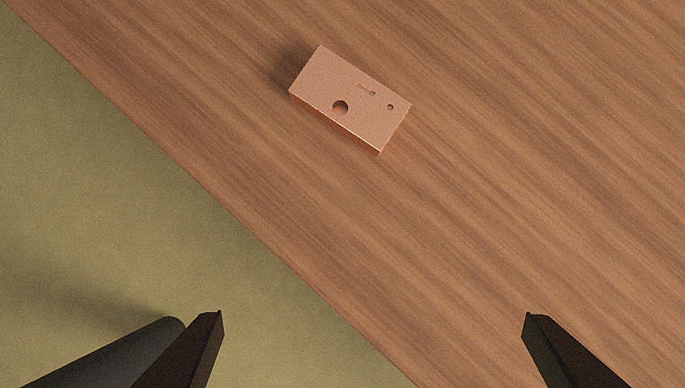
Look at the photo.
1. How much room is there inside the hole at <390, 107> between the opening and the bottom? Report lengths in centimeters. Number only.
0.5
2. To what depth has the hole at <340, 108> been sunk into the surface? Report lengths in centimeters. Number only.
1.7
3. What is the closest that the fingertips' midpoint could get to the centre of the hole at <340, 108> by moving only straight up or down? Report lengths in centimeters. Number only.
12.8
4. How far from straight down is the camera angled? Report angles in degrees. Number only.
5
